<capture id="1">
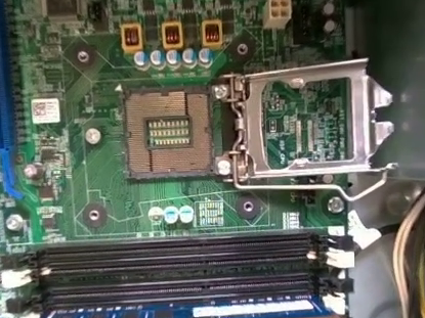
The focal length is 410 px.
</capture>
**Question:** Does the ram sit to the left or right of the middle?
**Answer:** left

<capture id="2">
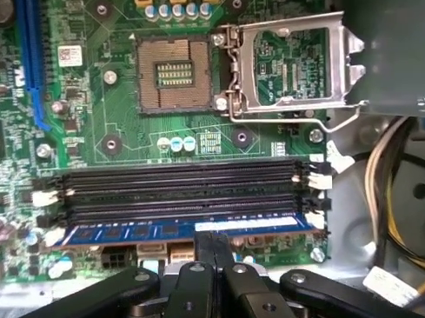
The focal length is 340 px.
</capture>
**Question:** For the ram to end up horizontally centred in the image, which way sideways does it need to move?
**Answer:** right

